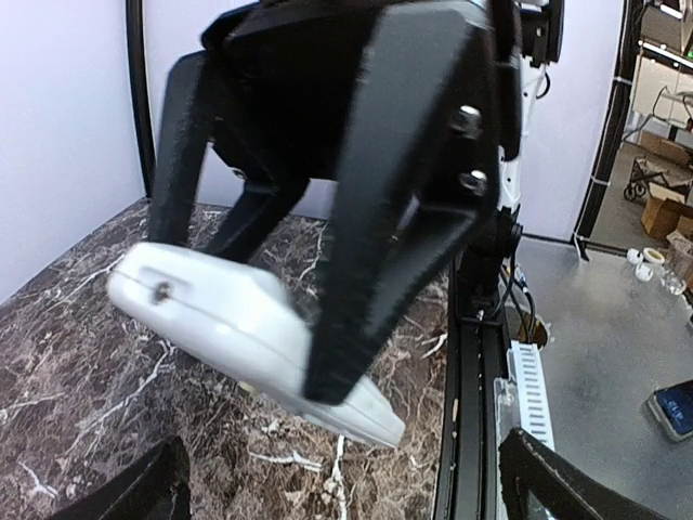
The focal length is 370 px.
The direct distance between the surface at (340, 100) and the surface at (86, 480) works out to 39.4 centimeters.
The surface at (77, 462) is at a depth of 27.5 centimeters.
Seen from the camera, the surface at (536, 301) lies at a depth of 52.2 centimeters.
The depth of the surface at (366, 72) is 6.2 centimeters.
The z-distance from the camera to the surface at (577, 323) is 48.0 centimeters.
